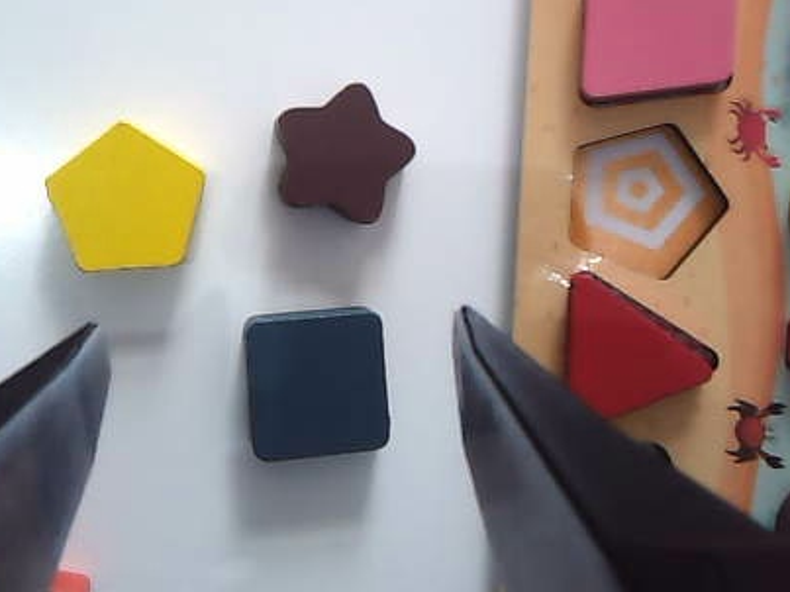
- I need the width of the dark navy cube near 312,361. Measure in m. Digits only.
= 0.031
